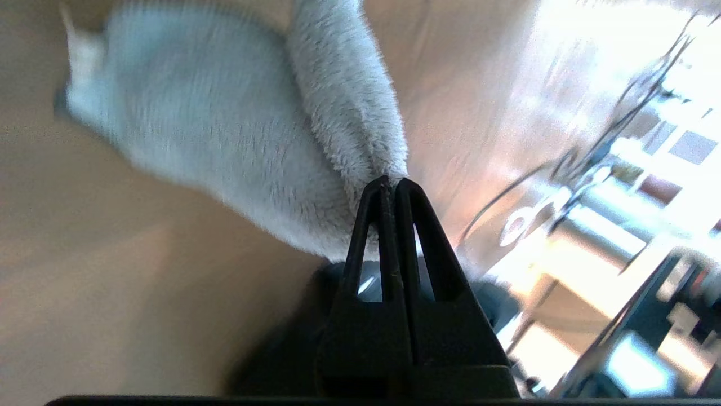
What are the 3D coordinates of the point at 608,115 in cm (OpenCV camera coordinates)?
(76.9, -28.7, 112.8)

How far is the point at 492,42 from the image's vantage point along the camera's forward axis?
537mm

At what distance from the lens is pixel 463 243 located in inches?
36.26

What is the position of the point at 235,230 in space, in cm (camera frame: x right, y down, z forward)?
(-13.6, 2.5, 39.9)

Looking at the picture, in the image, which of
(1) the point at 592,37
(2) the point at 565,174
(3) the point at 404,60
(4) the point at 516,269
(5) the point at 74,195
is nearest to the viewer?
(5) the point at 74,195

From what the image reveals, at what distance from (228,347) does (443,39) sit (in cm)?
49.6

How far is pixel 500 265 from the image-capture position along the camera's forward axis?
48.31 inches

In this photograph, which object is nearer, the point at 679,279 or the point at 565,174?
the point at 679,279

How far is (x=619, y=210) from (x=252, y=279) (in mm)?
1480

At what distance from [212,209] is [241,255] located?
83 millimetres

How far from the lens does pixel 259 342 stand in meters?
0.54

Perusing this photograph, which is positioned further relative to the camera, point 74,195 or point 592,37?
point 592,37

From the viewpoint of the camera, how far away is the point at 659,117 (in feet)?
4.82

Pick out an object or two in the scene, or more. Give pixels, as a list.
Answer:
- cloth [225,129]

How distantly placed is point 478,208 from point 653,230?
95.5cm

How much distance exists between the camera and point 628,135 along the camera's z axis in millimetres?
1428

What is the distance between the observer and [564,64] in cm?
73.9

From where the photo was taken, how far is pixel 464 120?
603 millimetres
